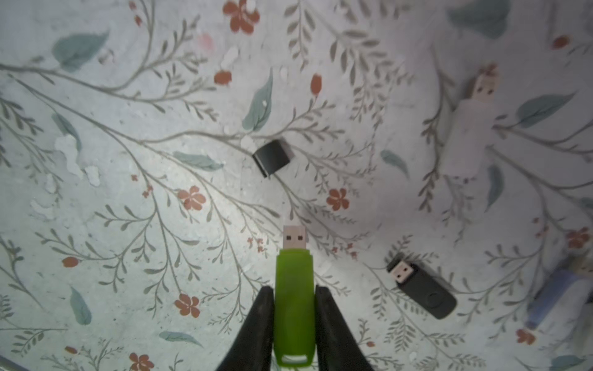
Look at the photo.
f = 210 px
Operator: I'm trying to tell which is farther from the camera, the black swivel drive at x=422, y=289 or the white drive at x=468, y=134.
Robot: black swivel drive
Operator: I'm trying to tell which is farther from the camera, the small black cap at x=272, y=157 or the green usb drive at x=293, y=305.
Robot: small black cap
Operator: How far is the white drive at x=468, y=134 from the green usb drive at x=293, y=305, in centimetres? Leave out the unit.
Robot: 12
